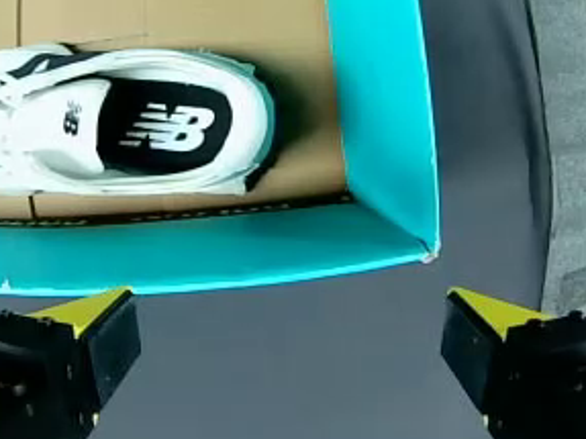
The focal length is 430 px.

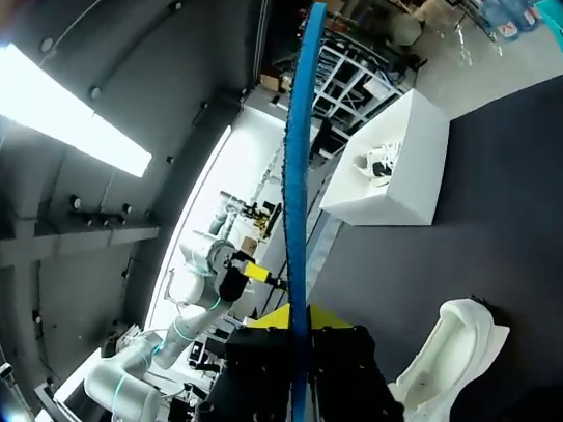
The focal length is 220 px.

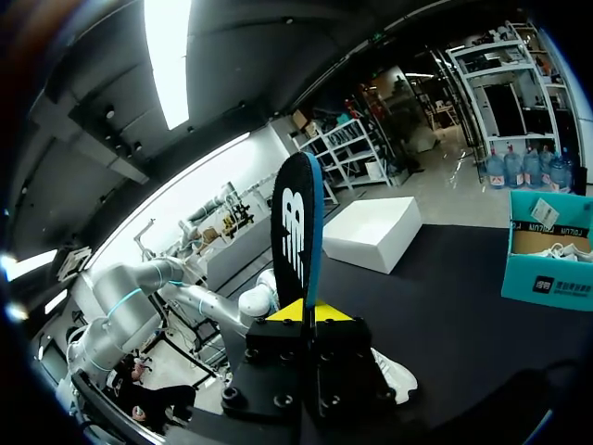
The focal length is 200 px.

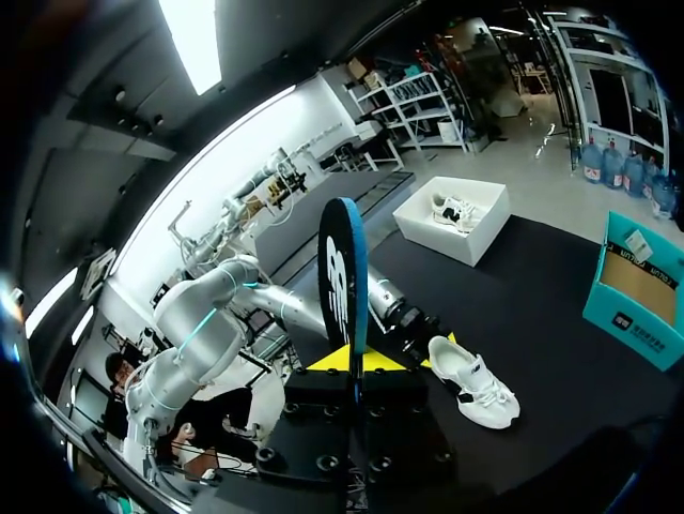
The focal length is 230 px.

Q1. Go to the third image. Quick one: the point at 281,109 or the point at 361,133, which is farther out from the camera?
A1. The point at 281,109.

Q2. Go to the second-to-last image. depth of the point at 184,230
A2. 49.2 in.

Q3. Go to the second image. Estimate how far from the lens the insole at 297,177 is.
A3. 2.9 in.

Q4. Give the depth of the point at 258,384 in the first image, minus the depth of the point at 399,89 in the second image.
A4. -85.8 in.

